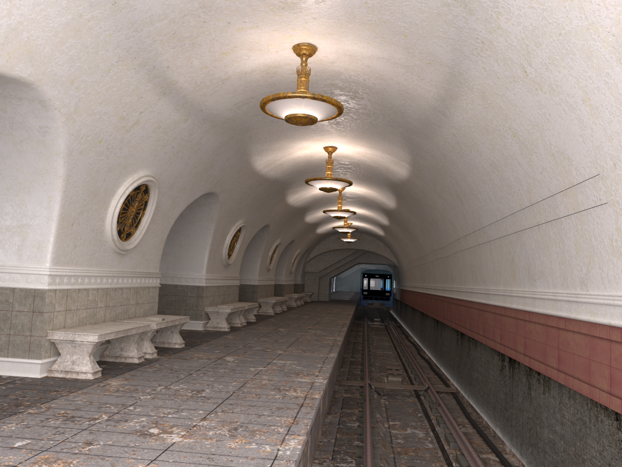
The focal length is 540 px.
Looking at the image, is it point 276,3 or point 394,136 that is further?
point 394,136

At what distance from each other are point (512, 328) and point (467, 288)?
10.8 ft

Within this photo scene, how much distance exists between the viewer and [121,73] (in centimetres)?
568

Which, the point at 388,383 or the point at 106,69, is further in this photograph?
the point at 388,383

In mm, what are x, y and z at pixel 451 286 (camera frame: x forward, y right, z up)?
(12737, 3311, -1242)

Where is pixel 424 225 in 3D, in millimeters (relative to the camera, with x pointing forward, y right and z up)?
(14361, 3036, 202)

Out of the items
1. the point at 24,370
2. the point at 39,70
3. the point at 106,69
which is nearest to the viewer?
the point at 39,70

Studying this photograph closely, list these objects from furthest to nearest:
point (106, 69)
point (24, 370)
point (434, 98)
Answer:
point (434, 98) → point (24, 370) → point (106, 69)

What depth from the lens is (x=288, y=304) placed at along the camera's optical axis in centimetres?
2387

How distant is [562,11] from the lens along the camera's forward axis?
367 centimetres

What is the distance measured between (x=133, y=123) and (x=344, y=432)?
528cm

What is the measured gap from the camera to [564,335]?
215 inches

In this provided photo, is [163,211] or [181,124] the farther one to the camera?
[163,211]

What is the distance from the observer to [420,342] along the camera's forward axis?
19.9 m

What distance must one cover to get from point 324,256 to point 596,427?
2650cm

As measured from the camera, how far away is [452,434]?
7.87m

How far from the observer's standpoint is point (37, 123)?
550 centimetres

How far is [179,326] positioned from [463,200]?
521 centimetres

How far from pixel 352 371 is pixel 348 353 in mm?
3334

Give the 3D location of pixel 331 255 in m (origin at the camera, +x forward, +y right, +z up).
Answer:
(31.28, 1.18, -1.25)

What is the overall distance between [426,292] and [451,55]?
1299 cm

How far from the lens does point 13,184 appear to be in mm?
6049

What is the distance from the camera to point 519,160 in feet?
19.5
